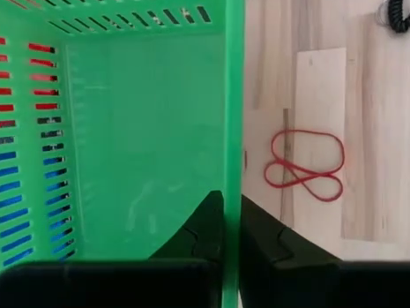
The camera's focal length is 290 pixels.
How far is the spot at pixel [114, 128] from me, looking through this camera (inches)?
~7.2 in

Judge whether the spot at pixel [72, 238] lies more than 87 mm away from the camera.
yes

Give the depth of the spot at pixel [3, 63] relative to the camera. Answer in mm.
~142 mm

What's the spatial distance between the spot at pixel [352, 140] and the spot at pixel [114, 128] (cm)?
~20.5 cm

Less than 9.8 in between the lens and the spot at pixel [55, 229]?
yes

